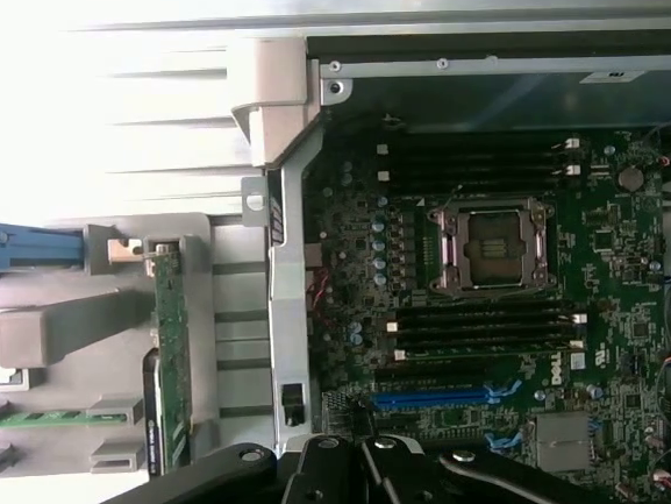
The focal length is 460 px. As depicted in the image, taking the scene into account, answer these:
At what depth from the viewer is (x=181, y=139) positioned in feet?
1.227

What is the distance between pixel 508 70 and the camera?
21.8cm

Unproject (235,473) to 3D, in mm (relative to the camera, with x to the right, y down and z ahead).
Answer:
(-20, 45, 91)

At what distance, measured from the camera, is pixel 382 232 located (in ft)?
1.183

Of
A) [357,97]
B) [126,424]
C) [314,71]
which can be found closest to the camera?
[314,71]

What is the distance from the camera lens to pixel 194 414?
14.48 inches

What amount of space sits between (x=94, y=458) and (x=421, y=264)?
293 mm

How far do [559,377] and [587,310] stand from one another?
0.059 meters

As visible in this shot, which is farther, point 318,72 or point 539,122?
point 539,122

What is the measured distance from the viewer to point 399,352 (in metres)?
0.345

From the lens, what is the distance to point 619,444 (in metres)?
0.371

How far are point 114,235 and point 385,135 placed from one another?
22.9 centimetres

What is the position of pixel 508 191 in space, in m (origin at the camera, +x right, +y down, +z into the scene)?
(0.137, -0.048, 0.366)

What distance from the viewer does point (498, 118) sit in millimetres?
332

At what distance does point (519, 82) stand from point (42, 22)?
37.0 centimetres

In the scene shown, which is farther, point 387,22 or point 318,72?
point 387,22

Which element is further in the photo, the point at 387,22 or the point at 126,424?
the point at 387,22

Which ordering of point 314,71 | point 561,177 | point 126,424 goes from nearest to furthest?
1. point 314,71
2. point 126,424
3. point 561,177

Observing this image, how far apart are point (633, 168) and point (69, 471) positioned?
1.695 ft

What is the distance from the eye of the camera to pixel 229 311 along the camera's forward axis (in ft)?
1.229

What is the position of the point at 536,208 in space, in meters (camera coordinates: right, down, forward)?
(0.159, -0.034, 0.365)

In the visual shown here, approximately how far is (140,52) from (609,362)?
18.07 inches

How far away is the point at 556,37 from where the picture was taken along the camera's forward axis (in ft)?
0.714
